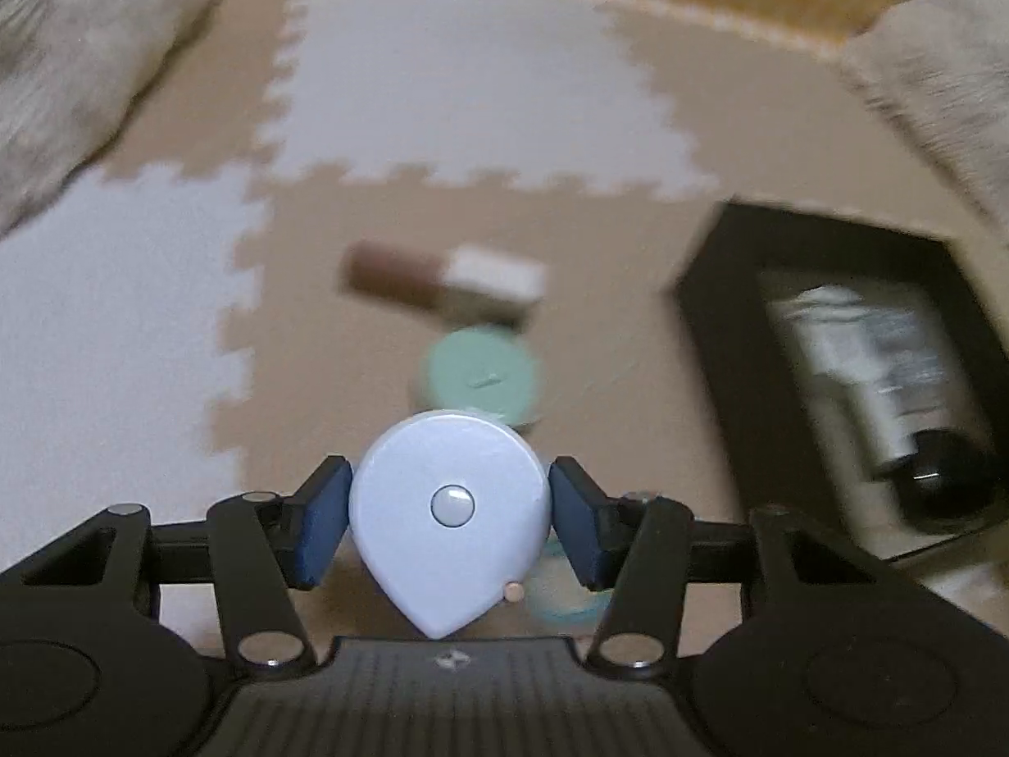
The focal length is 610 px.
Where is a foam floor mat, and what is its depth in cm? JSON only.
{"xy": [1, 353], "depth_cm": 23.0}
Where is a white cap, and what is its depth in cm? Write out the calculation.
Position in the image: (497, 279)
Edges: (440, 277), (537, 302)
Span in the image = sqrt((537 - 440)**2 + (302 - 277)**2) = 100 px
Real span ~ 4.2 cm
Distance = focal length * real span / span in the image = 610 * 4.2 / 100 = 25.6 cm
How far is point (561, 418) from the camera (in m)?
0.260
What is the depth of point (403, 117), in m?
0.370
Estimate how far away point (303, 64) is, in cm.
39.4
